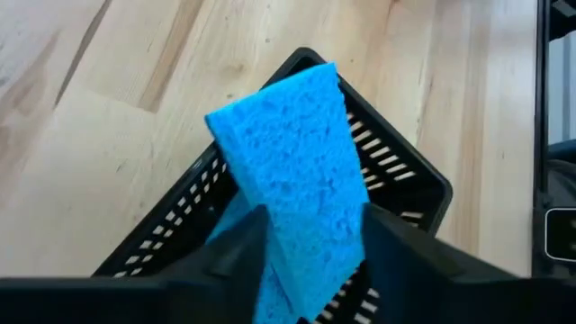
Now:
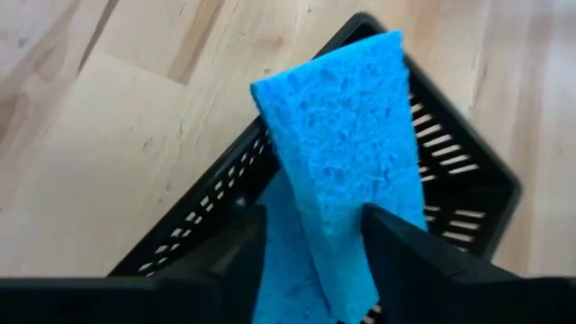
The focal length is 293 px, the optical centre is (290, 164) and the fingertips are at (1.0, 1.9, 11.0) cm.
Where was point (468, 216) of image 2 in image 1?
[410, 217]
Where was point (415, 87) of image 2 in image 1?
[352, 108]
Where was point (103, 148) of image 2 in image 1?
[80, 172]
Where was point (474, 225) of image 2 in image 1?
[415, 224]
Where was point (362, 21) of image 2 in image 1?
[303, 54]
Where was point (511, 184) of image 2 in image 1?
[444, 187]
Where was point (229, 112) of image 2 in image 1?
[196, 135]
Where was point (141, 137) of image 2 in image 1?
[116, 160]
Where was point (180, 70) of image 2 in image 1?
[150, 100]
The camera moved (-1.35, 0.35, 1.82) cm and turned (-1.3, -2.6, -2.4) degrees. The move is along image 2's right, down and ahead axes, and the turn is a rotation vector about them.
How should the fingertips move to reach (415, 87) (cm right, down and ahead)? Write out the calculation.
Same point in image 1: (352, 108)
Lens distortion: small
Without the rotation = (352, 108) rotated by (1.3, 2.6, 2.4) degrees = (369, 103)
Shift in x = 369 − 415 = -46 px
Pixels from centre = 369 − 290 = 79 px
Depth = (focal length × move right − pixels from centre × move ahead) / shift = (293 × (-1.35) − 79 × 1.82) / (-46) = (-395.55 − 143.78) / (-46) = -539.33 / (-46) = 11.7 cm
Right of the camera = (x − centre x) × depth / focal length = (415 − 290) × 11.7 / 293 = 5.0 cm
Down from the camera = (y − centre y) × depth / focal length = (87 − 164) × 11.7 / 293 = -3.1 cm
Offset = (right, down, depth) − fingertips = (5.0, -3.1, 11.7) − (1.0, 1.9, 11.0) = (4.0, -5.0, 0.7) cm
Between the fingers? no
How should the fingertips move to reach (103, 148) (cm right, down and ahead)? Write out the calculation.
Same point in image 1: (80, 172)
Lens distortion: small
Without the rotation = (80, 172) rotated by (1.3, 2.6, 2.4) degrees = (99, 157)
Shift in y = 157 − 148 = 9 px, too small to triangulate
Depth ≈ 12.2 cm
Right of the camera = (x − centre x) × depth / focal length = (103 − 290) × 12.2 / 293 = -7.8 cm
Down from the camera = (y − centre y) × depth / focal length = (148 − 164) × 12.2 / 293 = -0.7 cm
Offset = (right, down, depth) − fingertips = (-7.8, -0.7, 12.2) − (1.0, 1.9, 11.0) = (-8.8, -2.6, 1.2) cm
Between the fingers? no
